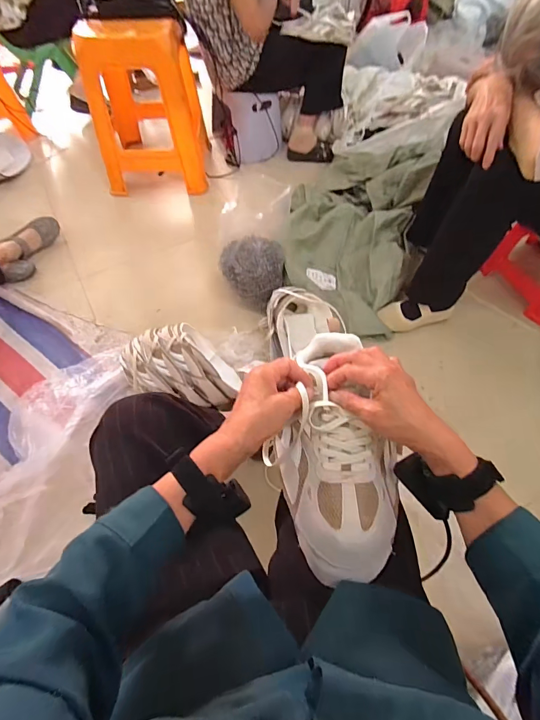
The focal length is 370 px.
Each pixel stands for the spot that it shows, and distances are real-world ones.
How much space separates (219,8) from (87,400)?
1291mm

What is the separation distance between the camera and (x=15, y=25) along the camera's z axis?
1474mm

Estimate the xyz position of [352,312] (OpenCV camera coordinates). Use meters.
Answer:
(0.239, -0.137, 1.060)

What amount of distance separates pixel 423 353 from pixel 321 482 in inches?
31.48

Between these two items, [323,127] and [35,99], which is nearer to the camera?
[323,127]

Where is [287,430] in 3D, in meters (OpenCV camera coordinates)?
(0.021, 0.086, 0.448)

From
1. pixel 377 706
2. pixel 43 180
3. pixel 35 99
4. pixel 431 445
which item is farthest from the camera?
pixel 35 99

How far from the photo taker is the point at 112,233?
134.5 centimetres

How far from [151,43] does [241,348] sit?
0.982 meters

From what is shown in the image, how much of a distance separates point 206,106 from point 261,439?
2.174m

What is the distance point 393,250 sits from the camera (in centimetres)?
114.9

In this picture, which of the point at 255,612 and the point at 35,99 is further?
the point at 35,99

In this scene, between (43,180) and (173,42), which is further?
(43,180)

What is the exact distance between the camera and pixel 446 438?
0.354 meters

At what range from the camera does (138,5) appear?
114.4 centimetres

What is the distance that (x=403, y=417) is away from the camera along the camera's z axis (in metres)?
0.358

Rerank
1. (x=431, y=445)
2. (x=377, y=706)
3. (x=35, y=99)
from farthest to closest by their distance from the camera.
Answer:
(x=35, y=99)
(x=431, y=445)
(x=377, y=706)

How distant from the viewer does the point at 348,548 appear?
1.222 feet

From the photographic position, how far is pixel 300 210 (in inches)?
48.60

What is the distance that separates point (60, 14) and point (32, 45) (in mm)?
186

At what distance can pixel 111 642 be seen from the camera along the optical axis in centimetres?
27.6

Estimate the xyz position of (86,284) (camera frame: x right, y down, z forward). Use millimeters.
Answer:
(-603, -250, 1209)

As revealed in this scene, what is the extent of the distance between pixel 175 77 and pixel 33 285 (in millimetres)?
805
